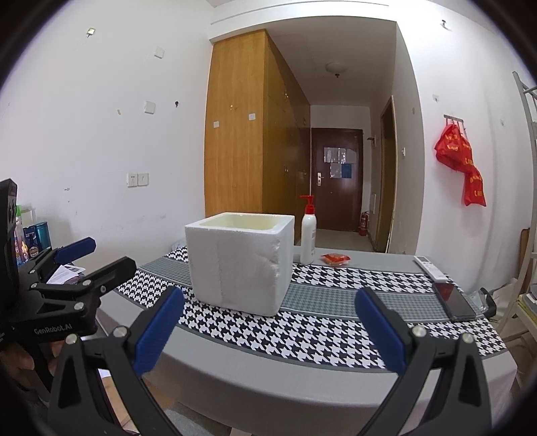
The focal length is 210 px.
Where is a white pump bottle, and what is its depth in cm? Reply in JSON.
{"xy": [308, 237], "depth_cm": 56.8}
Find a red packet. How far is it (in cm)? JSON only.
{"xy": [336, 258], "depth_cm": 57.5}
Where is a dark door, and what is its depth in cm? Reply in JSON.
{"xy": [338, 174], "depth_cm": 374.8}
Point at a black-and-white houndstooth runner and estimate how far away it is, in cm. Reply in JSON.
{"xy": [319, 322], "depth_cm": 33.6}
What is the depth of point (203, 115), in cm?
165.2
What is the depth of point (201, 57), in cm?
138.0
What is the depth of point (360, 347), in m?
0.260
